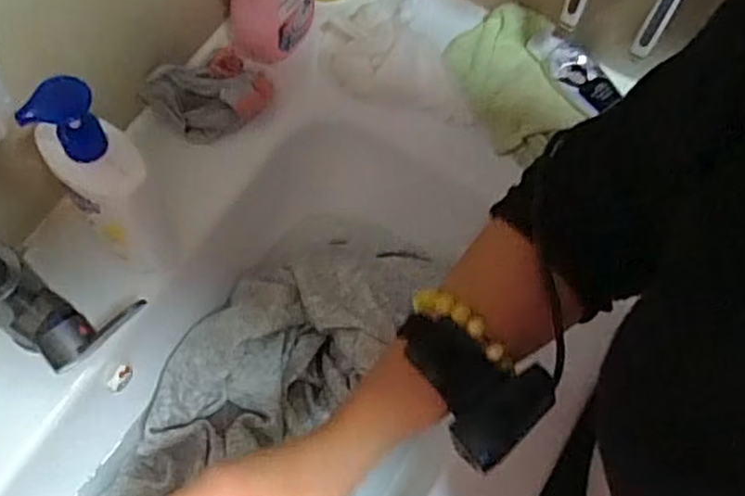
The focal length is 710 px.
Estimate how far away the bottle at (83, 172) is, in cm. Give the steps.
Opposite edges: (35, 87), (168, 258)
Physical span ≈ 16.0 cm
Span in the image = √((168 − 35)² + (258 − 87)²) = 217 px
Depth = focal length × physical span / span in the image = 710 × 16.0 / 217 = 52.4 cm
